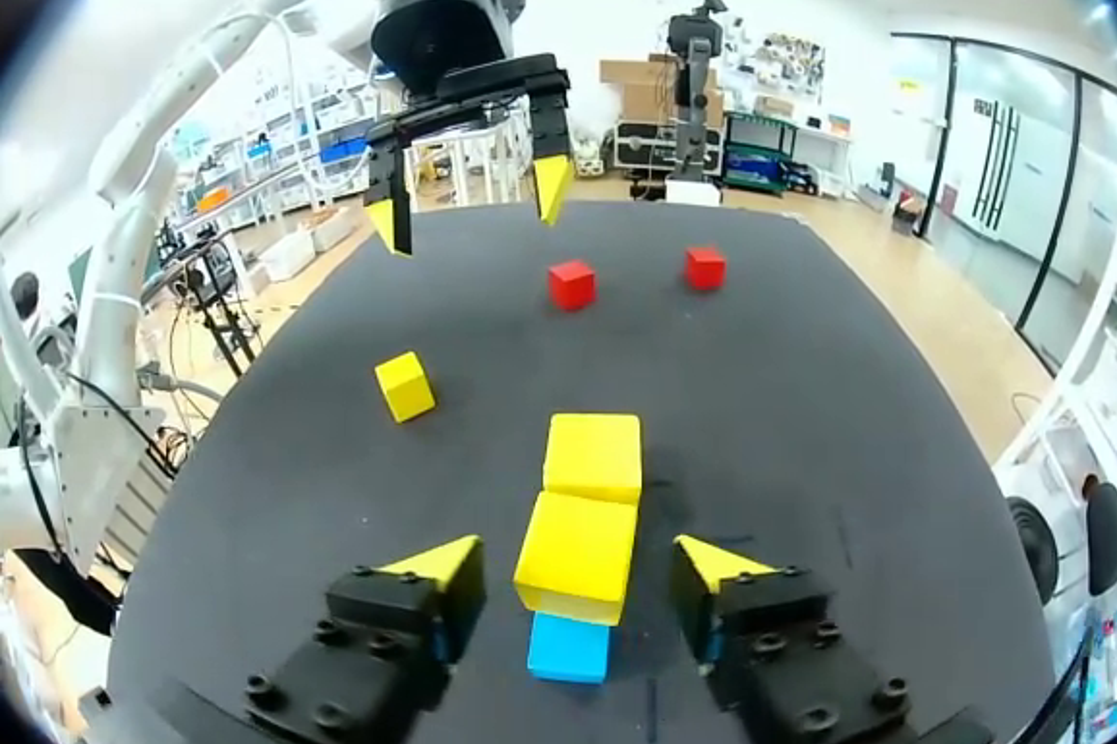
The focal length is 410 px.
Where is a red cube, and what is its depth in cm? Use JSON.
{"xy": [572, 283], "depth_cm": 33.9}
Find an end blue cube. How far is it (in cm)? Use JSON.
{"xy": [569, 650], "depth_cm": 13.4}
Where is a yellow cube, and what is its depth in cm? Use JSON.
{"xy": [572, 569], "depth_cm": 10.2}
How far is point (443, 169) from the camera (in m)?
3.31
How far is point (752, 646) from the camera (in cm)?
6.1
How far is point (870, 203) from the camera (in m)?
3.33
